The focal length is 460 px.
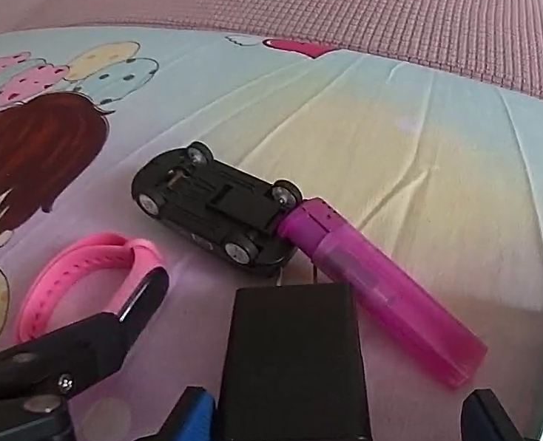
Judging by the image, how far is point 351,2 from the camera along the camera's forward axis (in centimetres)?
36.3

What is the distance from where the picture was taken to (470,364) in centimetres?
13.0

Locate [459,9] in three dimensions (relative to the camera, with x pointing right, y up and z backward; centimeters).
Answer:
(15.8, 19.3, -35.0)

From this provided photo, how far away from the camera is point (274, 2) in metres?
0.38

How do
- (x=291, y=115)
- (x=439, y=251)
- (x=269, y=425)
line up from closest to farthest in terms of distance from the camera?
(x=269, y=425)
(x=439, y=251)
(x=291, y=115)

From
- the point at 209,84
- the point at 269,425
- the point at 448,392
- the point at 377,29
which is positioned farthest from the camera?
the point at 377,29

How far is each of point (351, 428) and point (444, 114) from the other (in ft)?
0.59

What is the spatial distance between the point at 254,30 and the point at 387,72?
13.7 centimetres

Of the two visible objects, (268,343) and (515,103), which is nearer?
(268,343)

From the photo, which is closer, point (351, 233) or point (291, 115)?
point (351, 233)

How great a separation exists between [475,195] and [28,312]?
19.1 cm

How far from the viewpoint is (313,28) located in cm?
33.9

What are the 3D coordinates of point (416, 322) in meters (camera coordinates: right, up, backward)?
(0.046, -0.032, -0.137)

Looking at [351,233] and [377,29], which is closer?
[351,233]

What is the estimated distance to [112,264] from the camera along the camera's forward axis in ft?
0.58

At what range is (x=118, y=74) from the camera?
29.1cm

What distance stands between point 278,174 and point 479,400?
13.7 centimetres

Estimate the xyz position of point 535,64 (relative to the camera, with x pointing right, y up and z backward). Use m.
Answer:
(0.197, 0.127, -0.294)

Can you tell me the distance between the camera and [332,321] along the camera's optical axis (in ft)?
0.41

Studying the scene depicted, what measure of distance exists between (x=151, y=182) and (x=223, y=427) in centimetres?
10.4

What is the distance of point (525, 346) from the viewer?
0.14 m

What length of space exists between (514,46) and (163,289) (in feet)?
1.05

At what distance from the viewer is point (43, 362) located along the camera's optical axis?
3.91 inches
